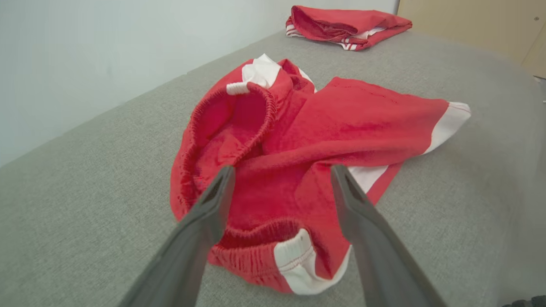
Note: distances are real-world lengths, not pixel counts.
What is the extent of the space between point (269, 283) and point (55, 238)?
182 millimetres

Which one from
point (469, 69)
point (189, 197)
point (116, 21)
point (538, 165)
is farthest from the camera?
point (116, 21)

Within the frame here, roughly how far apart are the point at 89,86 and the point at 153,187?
371 millimetres

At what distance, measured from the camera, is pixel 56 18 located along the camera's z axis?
14.98 inches

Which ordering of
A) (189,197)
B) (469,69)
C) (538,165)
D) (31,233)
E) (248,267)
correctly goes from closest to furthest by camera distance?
(248,267)
(189,197)
(31,233)
(538,165)
(469,69)

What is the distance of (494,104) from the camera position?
286 mm

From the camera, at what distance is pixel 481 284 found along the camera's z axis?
0.507ft

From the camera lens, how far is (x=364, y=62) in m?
0.369

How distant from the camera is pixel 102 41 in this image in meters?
0.436

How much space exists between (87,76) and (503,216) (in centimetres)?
63.3

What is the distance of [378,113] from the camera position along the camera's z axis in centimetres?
21.8

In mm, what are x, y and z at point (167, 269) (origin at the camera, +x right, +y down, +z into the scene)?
(-29, 31, 62)

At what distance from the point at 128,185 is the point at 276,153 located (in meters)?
0.143

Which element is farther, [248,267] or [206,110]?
[206,110]

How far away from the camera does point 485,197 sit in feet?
0.656

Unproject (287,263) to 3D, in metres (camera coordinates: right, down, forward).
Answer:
(0.009, 0.064, 0.132)

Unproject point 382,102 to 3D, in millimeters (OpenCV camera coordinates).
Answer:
(112, -52, 238)

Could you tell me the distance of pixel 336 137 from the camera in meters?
0.212

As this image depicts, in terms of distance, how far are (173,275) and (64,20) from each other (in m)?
0.521

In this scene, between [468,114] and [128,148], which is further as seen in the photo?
[128,148]

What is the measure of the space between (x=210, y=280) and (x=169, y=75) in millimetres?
510

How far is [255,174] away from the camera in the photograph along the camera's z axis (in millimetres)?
185

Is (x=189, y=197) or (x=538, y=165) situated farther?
(x=538, y=165)
